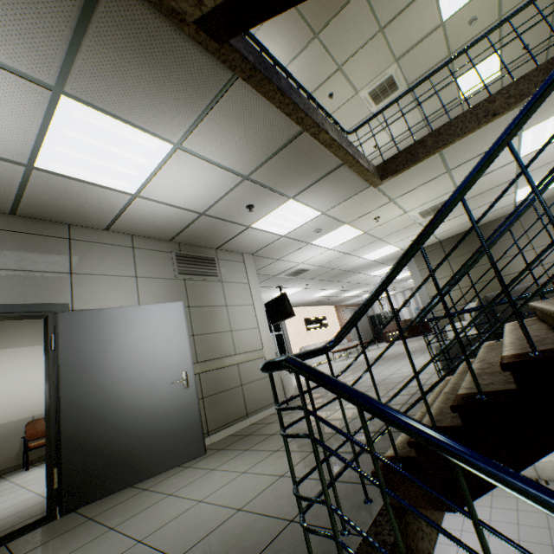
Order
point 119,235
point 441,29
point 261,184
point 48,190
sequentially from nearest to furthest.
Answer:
point 48,190 < point 261,184 < point 119,235 < point 441,29

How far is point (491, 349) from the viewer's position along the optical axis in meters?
2.92

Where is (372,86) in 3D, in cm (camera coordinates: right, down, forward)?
(240, -477, 696)

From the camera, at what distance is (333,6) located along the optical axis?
5.13 meters

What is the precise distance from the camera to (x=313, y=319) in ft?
54.3

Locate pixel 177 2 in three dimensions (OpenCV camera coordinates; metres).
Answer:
(-0.62, -1.69, 1.70)

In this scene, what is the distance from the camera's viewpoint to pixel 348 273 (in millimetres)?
10586

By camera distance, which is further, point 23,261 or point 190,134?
point 23,261

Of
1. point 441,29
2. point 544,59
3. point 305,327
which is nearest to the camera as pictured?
point 441,29

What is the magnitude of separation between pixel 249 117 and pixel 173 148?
872 mm

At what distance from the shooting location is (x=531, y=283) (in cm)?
321

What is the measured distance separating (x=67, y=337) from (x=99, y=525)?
188 cm

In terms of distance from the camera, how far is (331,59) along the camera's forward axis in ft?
20.0

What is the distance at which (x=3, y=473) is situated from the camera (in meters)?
5.78

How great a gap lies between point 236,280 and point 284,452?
11.3 feet

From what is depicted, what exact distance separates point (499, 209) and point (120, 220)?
9.06 m

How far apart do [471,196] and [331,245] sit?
3.21 m

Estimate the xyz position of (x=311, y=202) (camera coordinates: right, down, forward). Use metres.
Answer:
(0.58, -1.27, 4.70)

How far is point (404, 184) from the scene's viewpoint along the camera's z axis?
193 inches

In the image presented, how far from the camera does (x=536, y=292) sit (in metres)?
1.37

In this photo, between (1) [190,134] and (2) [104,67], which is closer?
(2) [104,67]

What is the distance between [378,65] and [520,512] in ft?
34.7
